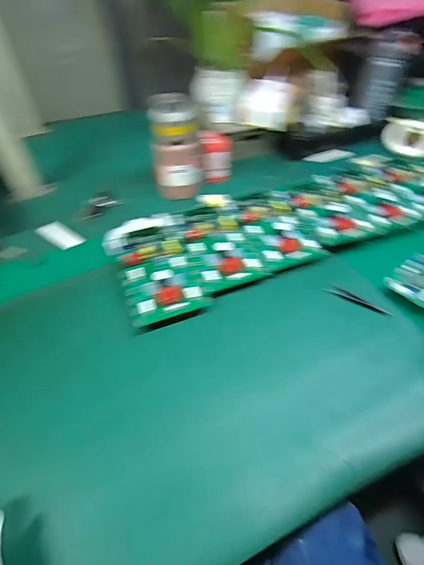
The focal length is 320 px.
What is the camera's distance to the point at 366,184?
74.3 cm

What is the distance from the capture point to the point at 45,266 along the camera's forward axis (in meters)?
0.623

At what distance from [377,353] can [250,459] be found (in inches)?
10.63

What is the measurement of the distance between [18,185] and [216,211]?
1.595ft

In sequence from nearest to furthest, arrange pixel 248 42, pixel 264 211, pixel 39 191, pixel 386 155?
pixel 264 211 < pixel 39 191 < pixel 386 155 < pixel 248 42

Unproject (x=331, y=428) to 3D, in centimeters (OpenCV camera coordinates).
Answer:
(18.8, 22.9, 50.1)

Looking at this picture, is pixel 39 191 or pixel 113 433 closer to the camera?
pixel 113 433

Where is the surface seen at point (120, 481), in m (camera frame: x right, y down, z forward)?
(-0.133, 0.289, 0.464)

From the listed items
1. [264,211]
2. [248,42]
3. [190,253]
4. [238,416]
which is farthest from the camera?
[248,42]

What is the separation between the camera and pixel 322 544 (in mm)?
427

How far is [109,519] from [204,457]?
158 millimetres

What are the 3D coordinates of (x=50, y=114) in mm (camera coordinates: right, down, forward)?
(-542, -563, 1073)

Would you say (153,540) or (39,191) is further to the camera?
(39,191)

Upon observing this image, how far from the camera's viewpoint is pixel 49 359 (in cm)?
50.1

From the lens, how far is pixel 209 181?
80.4 cm

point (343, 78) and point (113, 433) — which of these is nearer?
point (113, 433)

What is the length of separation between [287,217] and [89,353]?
0.465 meters

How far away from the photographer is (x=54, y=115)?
1.082 m

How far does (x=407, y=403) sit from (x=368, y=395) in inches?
2.08

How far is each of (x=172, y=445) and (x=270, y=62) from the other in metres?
0.898

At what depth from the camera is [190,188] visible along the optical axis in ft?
2.526

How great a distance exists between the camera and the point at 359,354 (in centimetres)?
53.3

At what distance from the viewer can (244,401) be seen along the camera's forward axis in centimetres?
55.8
